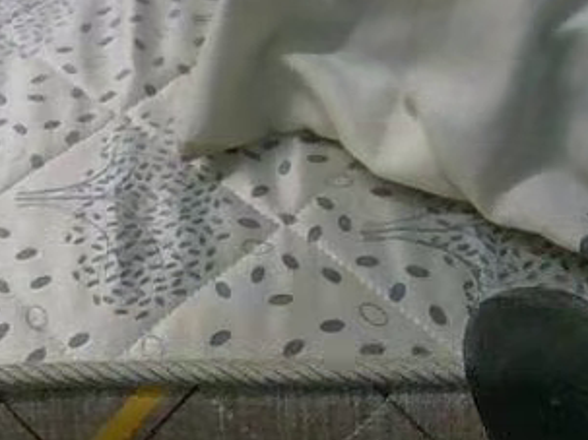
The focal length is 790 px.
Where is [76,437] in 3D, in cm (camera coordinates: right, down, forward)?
(-8.0, 8.1, 28.0)

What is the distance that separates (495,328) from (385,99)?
0.752ft

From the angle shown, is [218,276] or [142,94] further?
[142,94]

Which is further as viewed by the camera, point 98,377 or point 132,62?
point 132,62

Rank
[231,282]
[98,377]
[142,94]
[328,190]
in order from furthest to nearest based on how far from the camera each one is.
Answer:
[142,94], [328,190], [231,282], [98,377]

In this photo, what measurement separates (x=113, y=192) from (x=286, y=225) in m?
0.07

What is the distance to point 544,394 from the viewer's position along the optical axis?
8.4 cm

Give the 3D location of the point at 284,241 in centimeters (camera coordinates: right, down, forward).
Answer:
(-0.4, 0.9, 32.0)

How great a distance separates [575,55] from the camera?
27.2 centimetres

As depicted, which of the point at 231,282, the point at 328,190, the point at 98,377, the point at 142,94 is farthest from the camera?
the point at 142,94

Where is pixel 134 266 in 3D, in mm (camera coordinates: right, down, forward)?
(-63, 19, 309)

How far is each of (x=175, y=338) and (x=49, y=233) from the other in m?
0.07

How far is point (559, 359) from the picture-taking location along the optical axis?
8.3 cm

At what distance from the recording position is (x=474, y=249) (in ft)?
1.05

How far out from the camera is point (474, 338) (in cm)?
10.4

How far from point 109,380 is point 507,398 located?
0.686 feet

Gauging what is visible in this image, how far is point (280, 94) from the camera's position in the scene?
0.34 metres

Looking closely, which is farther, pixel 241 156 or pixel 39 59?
pixel 39 59

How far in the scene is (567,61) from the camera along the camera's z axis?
0.27 metres

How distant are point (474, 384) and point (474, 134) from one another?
0.20 metres

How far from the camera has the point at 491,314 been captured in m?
0.10

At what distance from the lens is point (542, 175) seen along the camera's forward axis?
29.9cm

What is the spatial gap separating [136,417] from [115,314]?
0.04 meters
